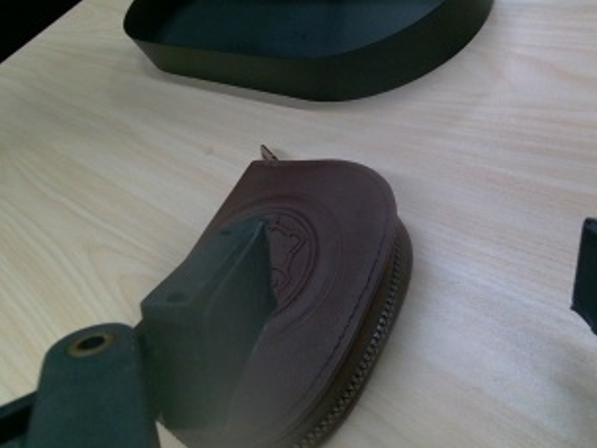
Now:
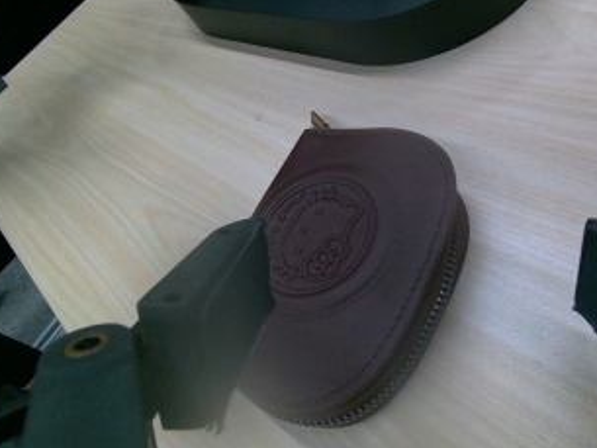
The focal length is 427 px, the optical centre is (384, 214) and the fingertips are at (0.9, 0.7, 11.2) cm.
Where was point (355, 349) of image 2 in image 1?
[291, 380]
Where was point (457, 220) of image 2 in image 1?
[397, 247]
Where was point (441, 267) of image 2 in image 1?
[381, 294]
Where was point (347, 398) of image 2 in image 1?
[281, 432]
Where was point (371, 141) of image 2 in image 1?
[316, 172]
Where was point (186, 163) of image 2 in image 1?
[132, 196]
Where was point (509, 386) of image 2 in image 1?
[451, 415]
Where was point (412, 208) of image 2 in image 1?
[352, 236]
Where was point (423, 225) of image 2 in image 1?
[363, 253]
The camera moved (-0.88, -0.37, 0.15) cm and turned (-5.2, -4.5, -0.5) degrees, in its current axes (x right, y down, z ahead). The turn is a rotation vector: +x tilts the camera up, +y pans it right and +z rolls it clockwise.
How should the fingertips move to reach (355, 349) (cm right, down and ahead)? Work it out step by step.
Same point in image 1: (291, 380)
Lens distortion: small
Corrected for the turn = (291, 380) rotated by (5.2, 4.5, 0.5) degrees = (327, 334)
Disparity in x = 327 − 355 = -28 px
Pixels from centre = 327 − 384 = -57 px
Depth = (focal length × move right − pixels from centre × move ahead) / disparity = (427 × (-0.88) − (-57) × 0.15) / (-28) = (-375.76 − (-8.55)) / (-28) = -367.21 / (-28) = 13.1 cm
Right of the camera = (x − centre x) × depth / focal length = (355 − 384) × 13.1 / 427 = -0.9 cm
Down from the camera = (y − centre y) × depth / focal length = (349 − 214) × 13.1 / 427 = 4.1 cm
From the fingertips = (right, down, depth) − fingertips = (-0.9, 4.1, 13.1) − (0.9, 0.7, 11.2) = (-1.8, 3.4, 1.9) cm
Between the fingers? no
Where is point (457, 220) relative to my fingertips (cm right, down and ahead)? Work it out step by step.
Same point in image 1: (397, 247)
Lens distortion: small
Corrected for the turn = (397, 247) rotated by (5.2, 4.5, 0.5) degrees = (431, 208)
Disparity in x = 431 − 457 = -26 px
Pixels from centre = 431 − 384 = 47 px
Depth = (focal length × move right − pixels from centre × move ahead) / disparity = (427 × (-0.88) − 47 × 0.15) / (-26) = (-375.76 − 7.05) / (-26) = -382.81 / (-26) = 14.7 cm
Right of the camera = (x − centre x) × depth / focal length = (457 − 384) × 14.7 / 427 = 2.5 cm
Down from the camera = (y − centre y) × depth / focal length = (220 − 214) × 14.7 / 427 = 0.2 cm
From the fingertips = (right, down, depth) − fingertips = (2.5, 0.2, 14.7) − (0.9, 0.7, 11.2) = (1.6, -0.5, 3.5) cm
Between the fingers? no
